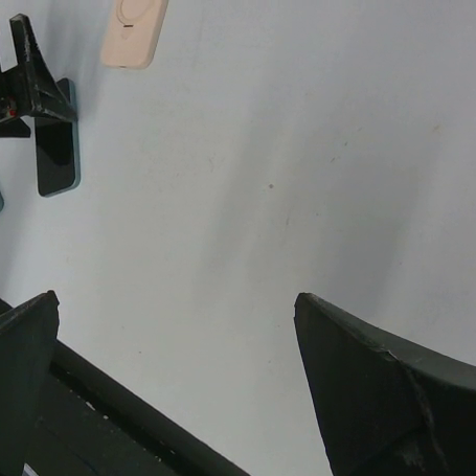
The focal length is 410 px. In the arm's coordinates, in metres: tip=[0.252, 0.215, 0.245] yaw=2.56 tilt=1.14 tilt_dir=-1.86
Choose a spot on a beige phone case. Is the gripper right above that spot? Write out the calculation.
Beige phone case: pixel (136, 20)
Going straight down, the gripper lands at: (326, 312)
Gap right in the image: about -0.182 m
Gap up in the image: about 0.333 m
Image right, in the arm's axes = (cos(yaw), sin(yaw)) = (cos(2.56), sin(2.56)) = (-0.836, 0.549)
Image up, in the arm's axes = (-sin(yaw), cos(yaw)) = (-0.549, -0.836)
Move = gap right * image right + gap up * image up = -0.182 * (-0.836, 0.549) + 0.333 * (-0.549, -0.836) = (-0.031, -0.378) m
Target = tip + move = (0.252, 0.215) + (-0.031, -0.378) = (0.221, -0.163) m
Distance to move = sqrt((-0.031)^2 + (-0.378)^2) = 0.379 m
Lined up (within 0.02 m)? 0.379 >= 0.02, so no
